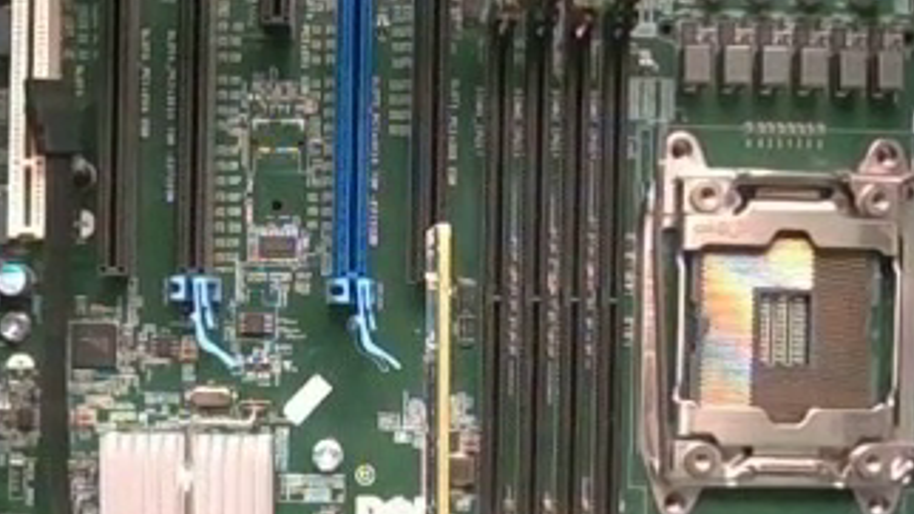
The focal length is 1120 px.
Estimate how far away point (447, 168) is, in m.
0.294
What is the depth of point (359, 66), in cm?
28.9
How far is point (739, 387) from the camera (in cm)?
29.7
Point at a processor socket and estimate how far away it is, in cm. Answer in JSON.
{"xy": [779, 310], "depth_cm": 29.7}
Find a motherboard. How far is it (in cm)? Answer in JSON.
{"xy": [654, 49], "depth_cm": 29.7}
